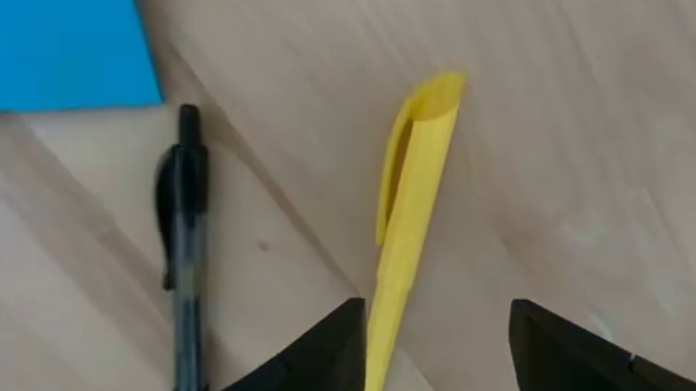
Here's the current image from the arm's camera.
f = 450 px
(1) how far to the yellow pen seen at (412, 224) from the fingertips
Solution: 32 millimeters from the fingertips.
(2) tcp to the black pen seen at (181, 265) along the approach axis, how far
Solution: 27 millimeters.
(3) How far must I translate sideways so my jaws align with the black pen seen at (181, 265)?
Solution: 75 millimeters left, approximately.
